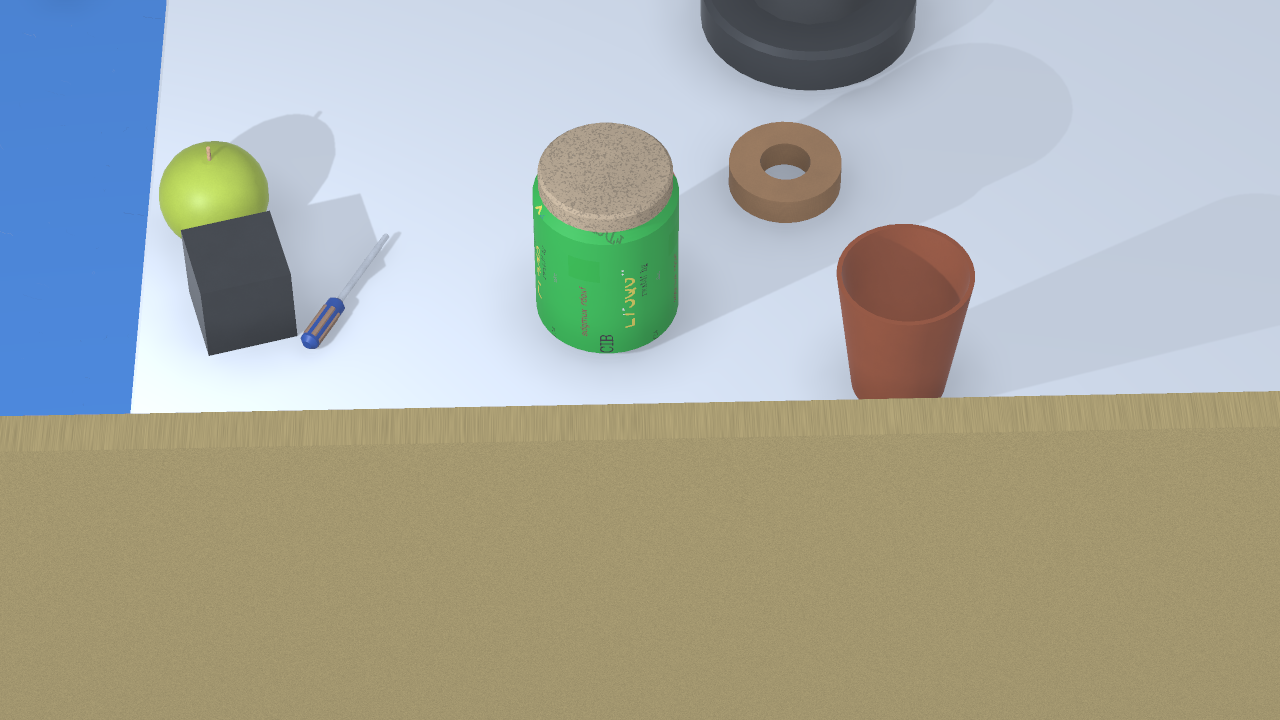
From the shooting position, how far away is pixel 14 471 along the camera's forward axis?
5.332 feet

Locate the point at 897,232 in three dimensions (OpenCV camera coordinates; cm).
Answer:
(15.3, -7.6, 225.9)

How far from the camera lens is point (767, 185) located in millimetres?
2387

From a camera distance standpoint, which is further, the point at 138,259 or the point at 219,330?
the point at 138,259

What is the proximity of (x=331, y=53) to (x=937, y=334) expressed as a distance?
19.79 inches

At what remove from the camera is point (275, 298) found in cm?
229.9

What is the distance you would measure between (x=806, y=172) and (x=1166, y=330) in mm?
249

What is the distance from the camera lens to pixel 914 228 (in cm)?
225.6

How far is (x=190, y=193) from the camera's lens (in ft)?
7.658

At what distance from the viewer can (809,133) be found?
241.7cm

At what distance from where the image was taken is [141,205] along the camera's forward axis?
10.897 feet

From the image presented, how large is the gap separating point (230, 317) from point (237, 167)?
10.3cm

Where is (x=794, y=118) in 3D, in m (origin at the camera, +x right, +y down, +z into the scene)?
(0.100, -0.156, 2.453)

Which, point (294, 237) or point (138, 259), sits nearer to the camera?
point (294, 237)

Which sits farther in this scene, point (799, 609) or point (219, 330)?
point (219, 330)

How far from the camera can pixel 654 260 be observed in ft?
7.432

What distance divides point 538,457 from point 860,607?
0.589 feet
